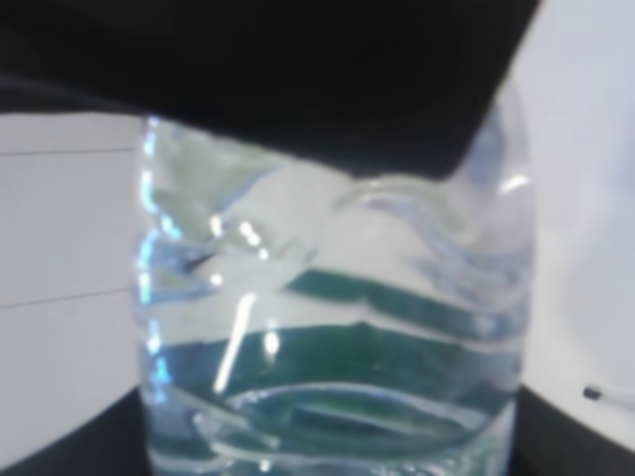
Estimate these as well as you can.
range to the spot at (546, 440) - 7 cm.
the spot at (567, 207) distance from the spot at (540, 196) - 2 cm.
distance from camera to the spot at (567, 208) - 33 cm.
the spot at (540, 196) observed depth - 35 cm.
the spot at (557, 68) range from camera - 33 cm.
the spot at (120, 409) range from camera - 8 cm.
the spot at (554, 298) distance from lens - 35 cm.
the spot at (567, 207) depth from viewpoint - 33 cm.
